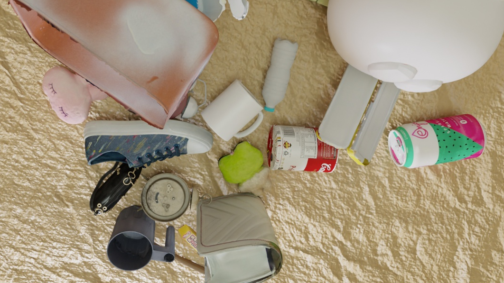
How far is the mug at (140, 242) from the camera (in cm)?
83.8
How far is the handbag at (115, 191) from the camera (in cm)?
81.5
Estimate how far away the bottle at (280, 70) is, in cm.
80.9
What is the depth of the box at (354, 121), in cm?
80.9
